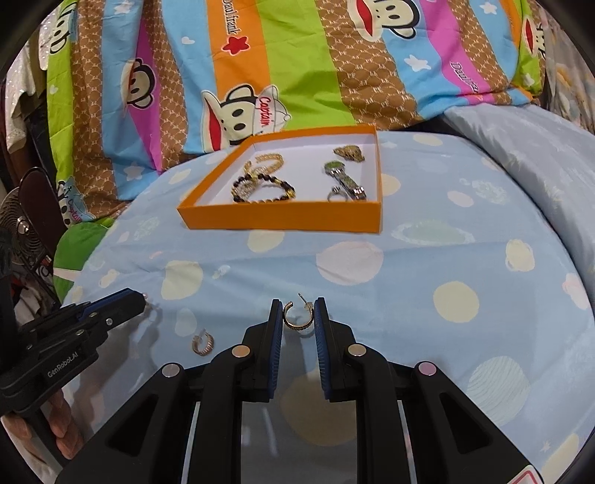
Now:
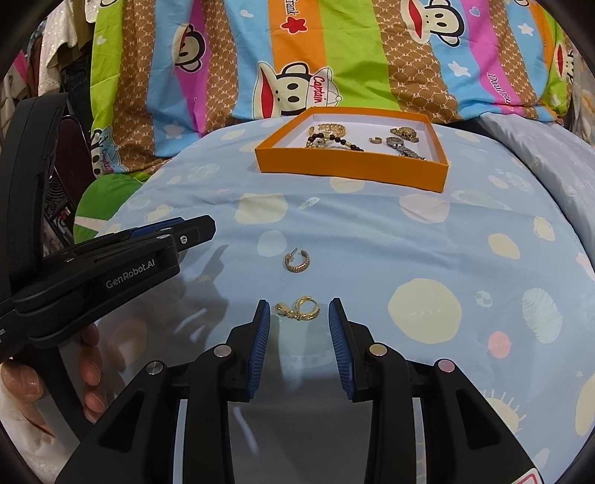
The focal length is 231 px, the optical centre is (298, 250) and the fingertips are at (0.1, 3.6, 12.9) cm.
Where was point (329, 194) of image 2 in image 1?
[240, 260]
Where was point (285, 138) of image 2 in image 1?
[212, 188]
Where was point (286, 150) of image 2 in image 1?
[206, 208]
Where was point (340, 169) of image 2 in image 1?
[260, 222]
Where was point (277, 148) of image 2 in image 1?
[198, 206]
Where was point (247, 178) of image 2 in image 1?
[179, 237]
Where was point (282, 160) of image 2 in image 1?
[205, 218]
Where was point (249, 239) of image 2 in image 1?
[170, 316]
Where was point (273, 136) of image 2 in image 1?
[197, 187]
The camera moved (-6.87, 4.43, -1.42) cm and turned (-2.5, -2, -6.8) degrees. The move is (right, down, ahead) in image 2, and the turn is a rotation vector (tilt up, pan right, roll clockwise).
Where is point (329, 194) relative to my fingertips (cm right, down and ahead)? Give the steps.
Match in image 1: (240, 260)
Lens distortion: small
Corrected for the turn = (240, 260) rotated by (2.5, 2, 6.8) degrees = (248, 243)
Parallax in x = 248 - 329 = -81 px
Pixels from centre = 248 - 298 = -50 px
Depth = (focal length * move right - pixels from centre * move ahead) / parallax = (231 * (-6.87) - (-50) * (-1.42)) / (-81) = (-1586.97 - 71) / (-81) = -1657.97 / (-81) = 20.5 cm
Right of the camera = (x - centre x) * depth / focal length = (329 - 298) * 20.5 / 231 = 2.8 cm
Down from the camera = (y - centre y) * depth / focal length = (194 - 250) * 20.5 / 231 = -5.0 cm
From the fingertips = (right, down, depth) - fingertips = (2.8, -5.0, 20.5) - (0.1, 3.6, 12.9) = (2.7, -8.6, 7.6) cm
Between the fingers? no
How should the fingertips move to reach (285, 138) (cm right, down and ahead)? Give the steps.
Match in image 1: (212, 188)
Lens distortion: small
Corrected for the turn = (212, 188) rotated by (2.5, 2, 6.8) degrees = (228, 169)
Parallax in x = 228 - 285 = -57 px
Pixels from centre = 228 - 298 = -70 px
Depth = (focal length * move right - pixels from centre * move ahead) / parallax = (231 * (-6.87) - (-70) * (-1.42)) / (-57) = (-1586.97 - 99.4) / (-57) = -1686.37 / (-57) = 29.6 cm
Right of the camera: about -1.9 cm
Down from the camera: about -15.6 cm
From the fingertips = (right, down, depth) - fingertips = (-1.9, -15.6, 29.6) - (0.1, 3.6, 12.9) = (-2.0, -19.2, 16.7) cm
Between the fingers? no
